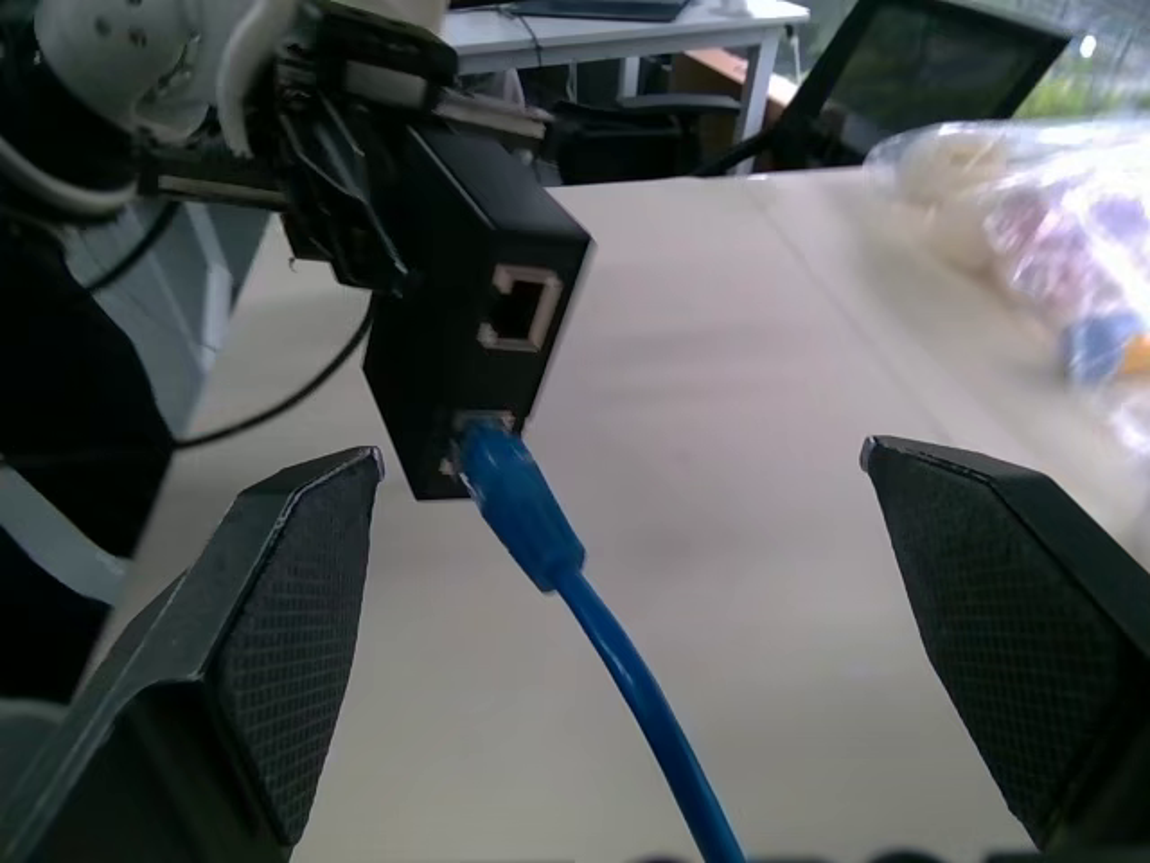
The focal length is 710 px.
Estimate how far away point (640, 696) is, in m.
0.10
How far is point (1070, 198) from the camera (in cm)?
42.8
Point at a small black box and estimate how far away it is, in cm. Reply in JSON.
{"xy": [460, 346], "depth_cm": 13.3}
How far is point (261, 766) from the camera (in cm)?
6.3
